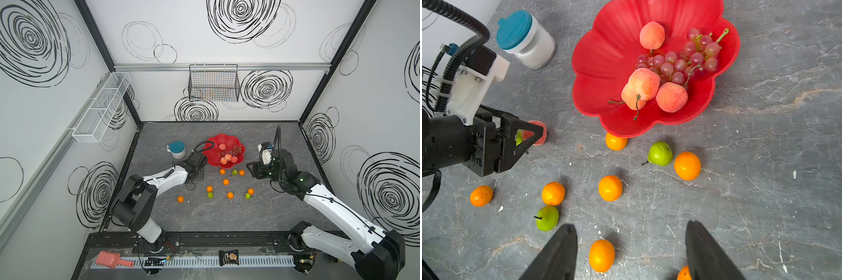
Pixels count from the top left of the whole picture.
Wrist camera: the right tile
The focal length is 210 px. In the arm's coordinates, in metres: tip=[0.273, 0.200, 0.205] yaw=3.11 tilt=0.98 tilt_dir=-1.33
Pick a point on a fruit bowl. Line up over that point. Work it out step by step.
Fruit bowl: at (611, 53)
Where the gripper would land: (688, 225)
Error right in the picture ≈ -0.098 m
Error up in the picture ≈ 0.263 m
Picture right, in the arm's axes = (cos(yaw), sin(yaw)) = (cos(3.11), sin(3.11)) = (-1.000, 0.032)
Picture up, in the arm's axes = (-sin(yaw), cos(yaw)) = (-0.032, -1.000)
Move = error right × picture right + error up × picture up = -0.098 × (-1.000, 0.032) + 0.263 × (-0.032, -1.000) = (0.090, -0.266) m
Target = tip + move = (0.273, 0.200) + (0.090, -0.266) = (0.363, -0.066) m
Length of the move = √(0.090² + (-0.266)²) = 0.281 m
Lined up to begin with (within 0.02 m)? 0.281 ≥ 0.02, so no
